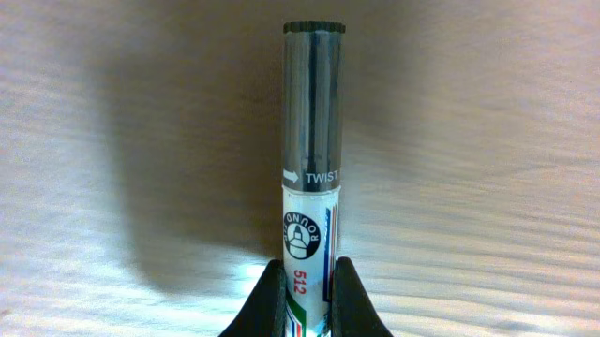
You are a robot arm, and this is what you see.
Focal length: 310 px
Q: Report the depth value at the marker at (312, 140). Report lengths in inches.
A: 2.8 in
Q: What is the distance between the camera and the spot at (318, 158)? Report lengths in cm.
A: 7.2 cm
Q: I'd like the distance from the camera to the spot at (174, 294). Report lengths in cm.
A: 10.0 cm
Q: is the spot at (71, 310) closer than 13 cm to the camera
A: yes
